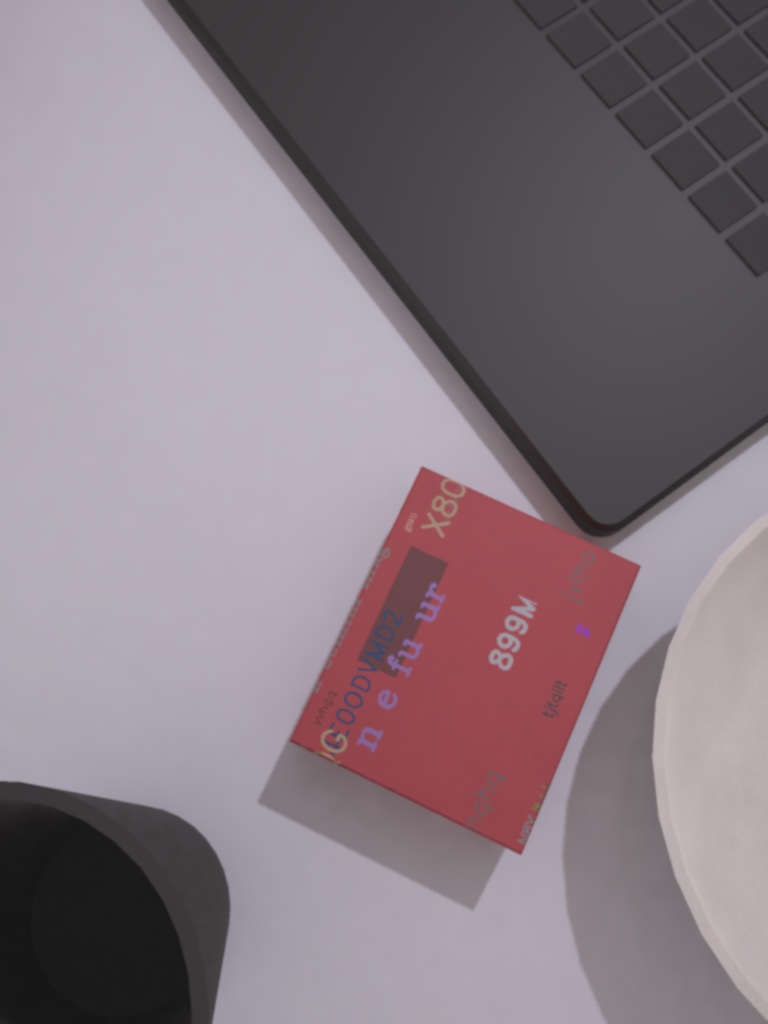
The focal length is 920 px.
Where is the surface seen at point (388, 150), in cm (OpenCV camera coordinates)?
(0.2, -12.0, 30.8)

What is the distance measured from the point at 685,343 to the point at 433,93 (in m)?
0.120

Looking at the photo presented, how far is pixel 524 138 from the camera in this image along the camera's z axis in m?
0.309

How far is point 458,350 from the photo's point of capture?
292mm

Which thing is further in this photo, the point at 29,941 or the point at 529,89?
the point at 529,89

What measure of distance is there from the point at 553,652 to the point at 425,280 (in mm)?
125

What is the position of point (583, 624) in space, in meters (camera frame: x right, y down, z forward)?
(0.056, 0.031, 0.257)

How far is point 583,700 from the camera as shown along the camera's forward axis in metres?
0.253

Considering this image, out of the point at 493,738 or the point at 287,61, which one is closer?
the point at 493,738

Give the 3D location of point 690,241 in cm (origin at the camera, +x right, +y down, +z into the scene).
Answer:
(10.0, -8.8, 30.1)

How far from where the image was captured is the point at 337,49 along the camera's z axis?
31.7 centimetres

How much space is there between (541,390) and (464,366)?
25 millimetres

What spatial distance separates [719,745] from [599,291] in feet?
0.472

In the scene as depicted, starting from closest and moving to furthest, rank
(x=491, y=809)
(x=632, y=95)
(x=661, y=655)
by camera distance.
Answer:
1. (x=491, y=809)
2. (x=661, y=655)
3. (x=632, y=95)

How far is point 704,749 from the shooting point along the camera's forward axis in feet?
0.859

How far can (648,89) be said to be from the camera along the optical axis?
0.314 metres

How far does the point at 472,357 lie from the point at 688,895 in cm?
16.4

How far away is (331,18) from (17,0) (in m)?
0.116

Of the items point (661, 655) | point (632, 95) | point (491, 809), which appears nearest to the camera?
point (491, 809)

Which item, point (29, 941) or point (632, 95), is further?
point (632, 95)

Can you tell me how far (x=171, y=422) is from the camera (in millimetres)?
298

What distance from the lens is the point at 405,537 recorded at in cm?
26.3

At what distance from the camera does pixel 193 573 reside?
287 mm
